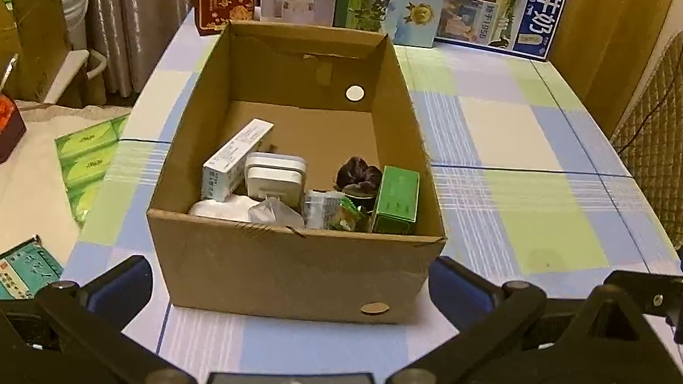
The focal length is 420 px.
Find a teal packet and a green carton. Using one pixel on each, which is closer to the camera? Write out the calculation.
Teal packet: pixel (20, 271), depth ~ 62.6 cm
Green carton: pixel (394, 199), depth ~ 32.7 cm
Compare the depths: 32.7 < 62.6
Closer to the camera: green carton
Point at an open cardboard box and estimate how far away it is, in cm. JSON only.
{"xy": [297, 274], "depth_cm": 31.2}
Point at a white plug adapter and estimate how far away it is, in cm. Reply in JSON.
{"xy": [275, 176], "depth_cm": 42.3}
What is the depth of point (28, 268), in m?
0.633
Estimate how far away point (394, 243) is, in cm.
28.2
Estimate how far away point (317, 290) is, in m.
0.326
